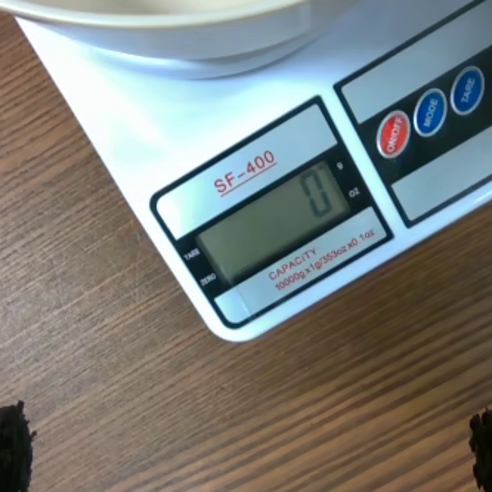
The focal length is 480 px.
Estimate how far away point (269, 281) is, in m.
0.17
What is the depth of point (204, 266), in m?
0.17
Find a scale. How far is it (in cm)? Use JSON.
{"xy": [297, 164], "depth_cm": 16.2}
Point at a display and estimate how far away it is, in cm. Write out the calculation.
Pixel: (303, 204)
Edge pixels: (212, 260), (337, 184)
Size in pixels = sqrt((337 - 212)^2 + (260 - 184)^2) = 146 px
Actual size ≈ 5.0 cm
Distance from the camera = focal length * actual size / size in pixels = 480 * 5.0 / 146 = 16.4 cm
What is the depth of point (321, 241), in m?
0.17
